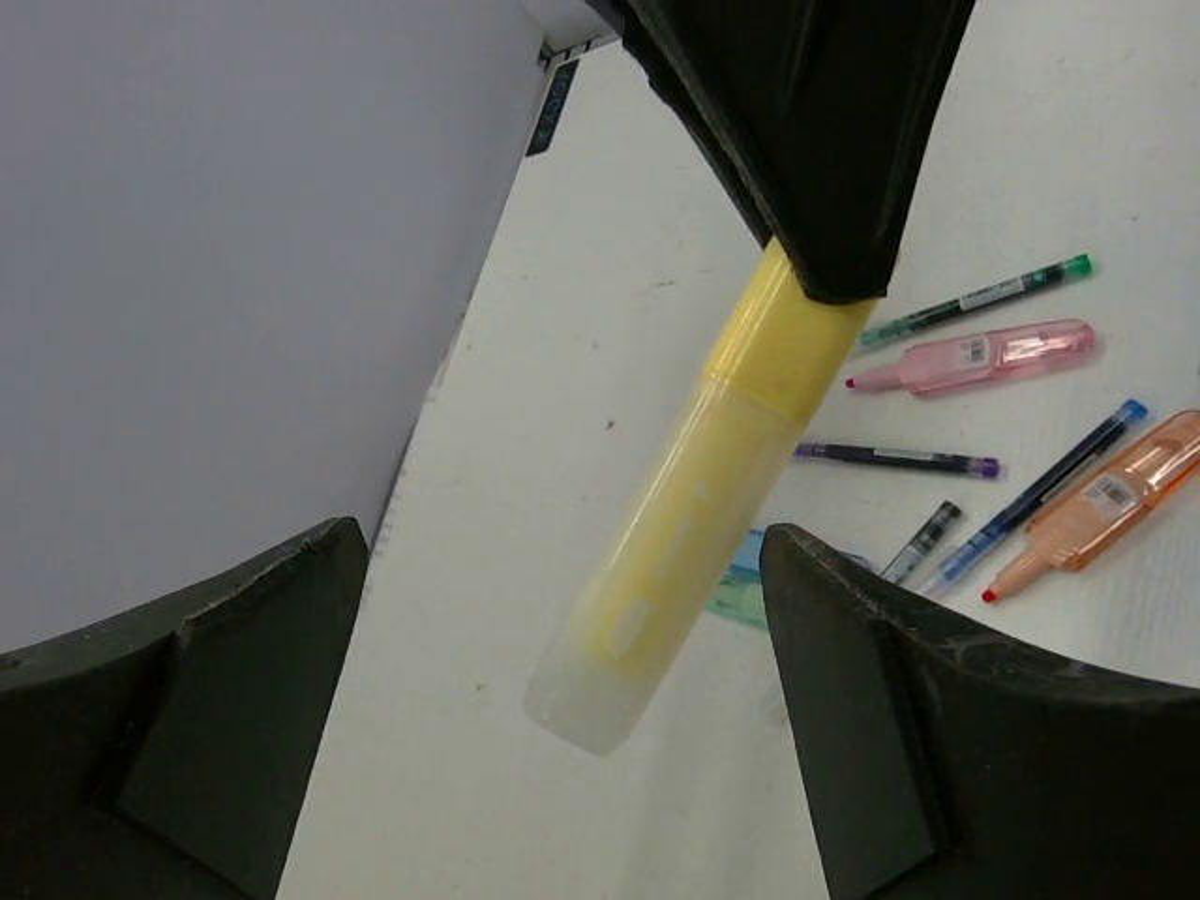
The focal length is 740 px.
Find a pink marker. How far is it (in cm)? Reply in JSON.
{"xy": [1022, 351], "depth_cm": 35.3}
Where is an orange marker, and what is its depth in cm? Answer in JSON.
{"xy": [1084, 524], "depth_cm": 31.1}
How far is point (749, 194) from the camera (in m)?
0.148
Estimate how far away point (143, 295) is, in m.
0.534
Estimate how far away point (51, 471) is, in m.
0.501
